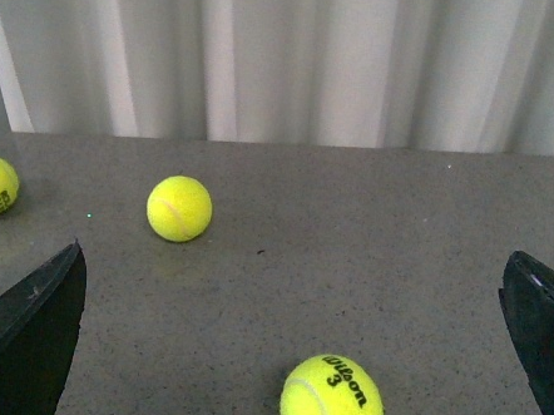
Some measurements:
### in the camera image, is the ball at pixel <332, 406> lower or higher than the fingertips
lower

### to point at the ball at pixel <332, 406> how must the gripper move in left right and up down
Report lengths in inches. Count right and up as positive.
[1.8, -8.6]

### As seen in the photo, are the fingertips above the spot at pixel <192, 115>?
no

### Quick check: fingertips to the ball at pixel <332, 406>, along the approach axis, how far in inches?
4.3

